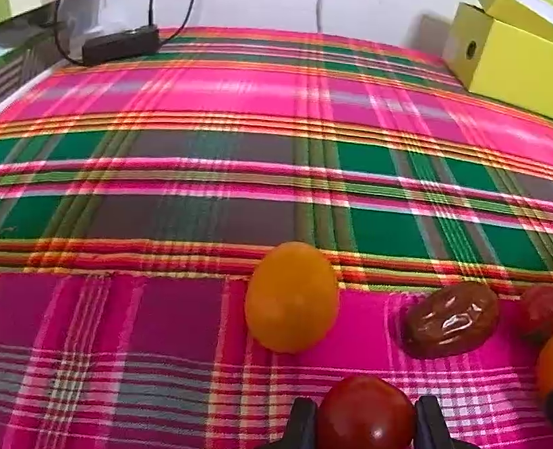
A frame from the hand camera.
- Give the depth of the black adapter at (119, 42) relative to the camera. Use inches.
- Roughly 16.2 in from the viewpoint.
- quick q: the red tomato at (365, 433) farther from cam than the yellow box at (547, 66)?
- no
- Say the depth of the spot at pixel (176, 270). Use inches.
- Approximately 6.9 in.
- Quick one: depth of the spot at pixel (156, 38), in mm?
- Around 431 mm.
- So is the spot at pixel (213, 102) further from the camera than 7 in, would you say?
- yes
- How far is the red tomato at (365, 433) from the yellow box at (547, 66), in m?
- Roughly 0.470 m.
